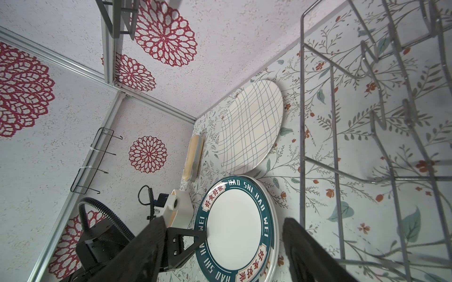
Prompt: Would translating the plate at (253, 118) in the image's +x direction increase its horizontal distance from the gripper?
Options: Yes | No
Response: Yes

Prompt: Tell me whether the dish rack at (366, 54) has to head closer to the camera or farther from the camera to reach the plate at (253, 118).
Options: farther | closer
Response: farther

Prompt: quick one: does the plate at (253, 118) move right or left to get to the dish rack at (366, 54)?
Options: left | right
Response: right

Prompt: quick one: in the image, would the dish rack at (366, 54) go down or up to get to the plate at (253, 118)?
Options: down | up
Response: down

